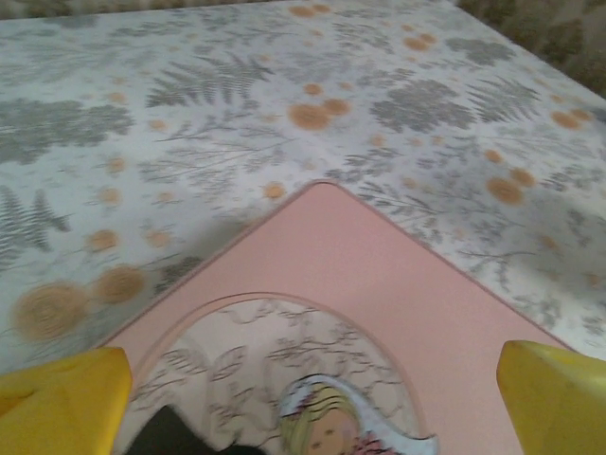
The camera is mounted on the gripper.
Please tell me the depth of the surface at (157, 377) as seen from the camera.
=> Around 13.7 centimeters.
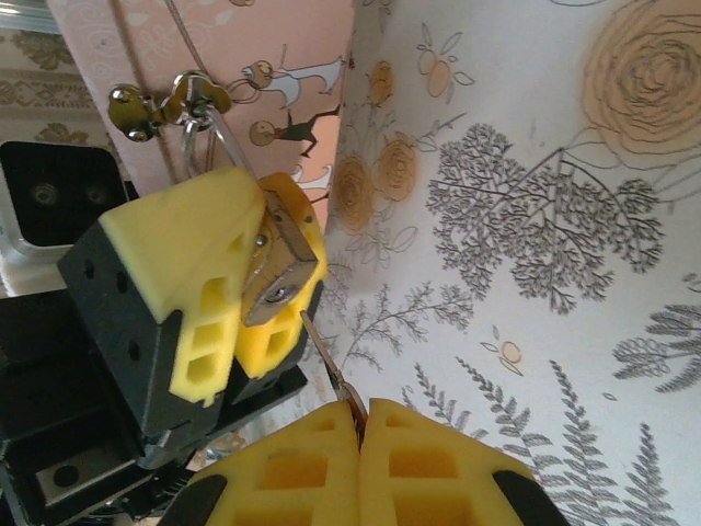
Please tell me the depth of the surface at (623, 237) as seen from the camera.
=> Around 10.9 centimeters.
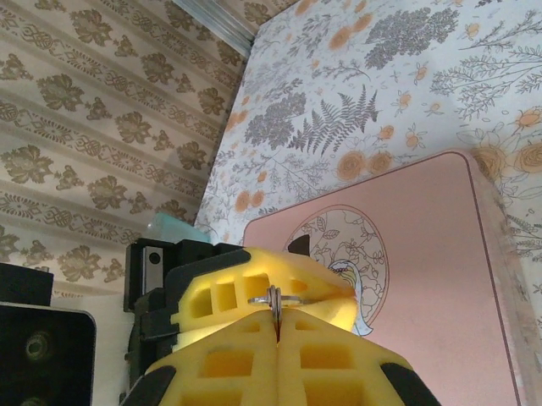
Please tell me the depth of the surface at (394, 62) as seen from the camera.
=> Around 41.8 centimeters.
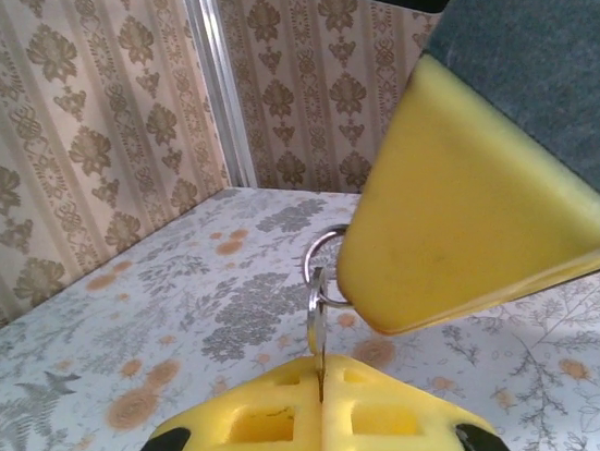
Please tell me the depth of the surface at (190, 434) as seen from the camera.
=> Around 6.4 centimeters.
